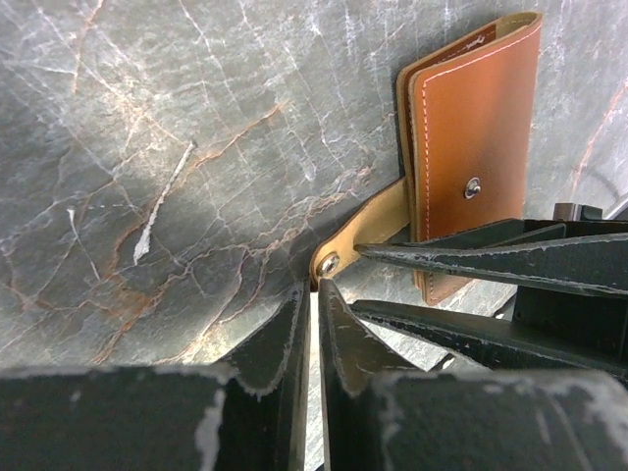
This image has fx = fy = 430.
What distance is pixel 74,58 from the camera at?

3.4 inches

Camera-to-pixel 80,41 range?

3.4 inches

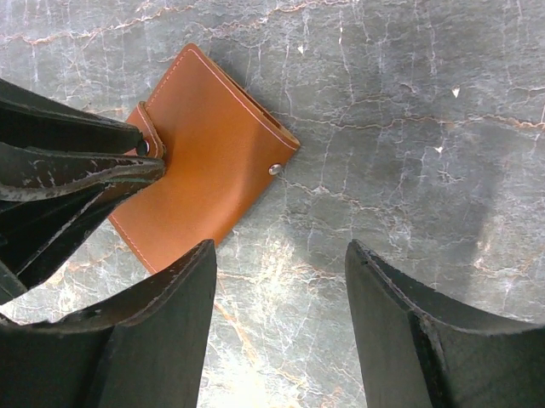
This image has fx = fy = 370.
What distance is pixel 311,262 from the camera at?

7.0 inches

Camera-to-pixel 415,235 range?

6.2 inches

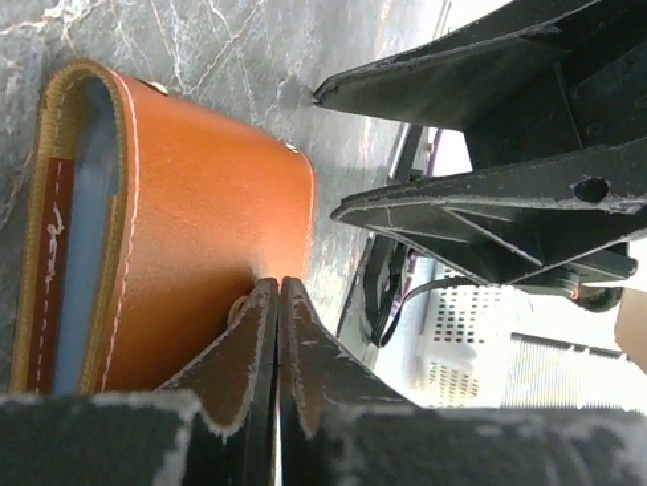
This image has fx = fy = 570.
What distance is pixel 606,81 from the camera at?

8.1 inches

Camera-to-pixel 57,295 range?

3.7 inches

